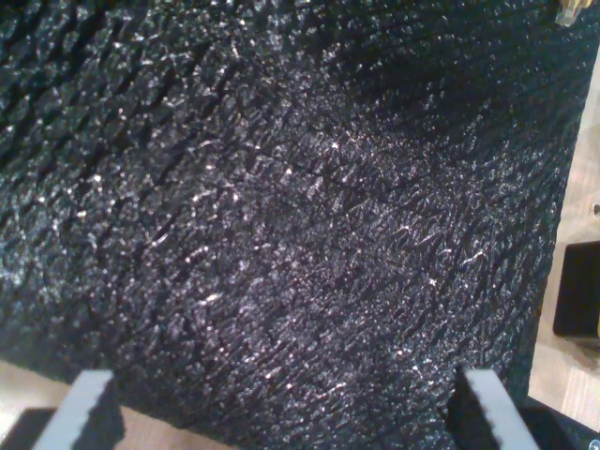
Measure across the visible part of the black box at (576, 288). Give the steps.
Real span: about 6.8 cm
Edges: (576, 243), (576, 341)
Apparent span = 341 - 243 = 98 px
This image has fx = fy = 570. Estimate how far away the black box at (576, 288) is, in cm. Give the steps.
Distance = focal length * real span / apparent span = 570 * 6.8 / 98 = 39.6 cm
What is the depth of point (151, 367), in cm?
19.8
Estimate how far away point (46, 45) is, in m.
0.200
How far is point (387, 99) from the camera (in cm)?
26.3
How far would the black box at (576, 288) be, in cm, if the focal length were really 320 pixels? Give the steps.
Distance = focal length * real span / apparent span = 320 * 6.8 / 98 = 22.2 cm
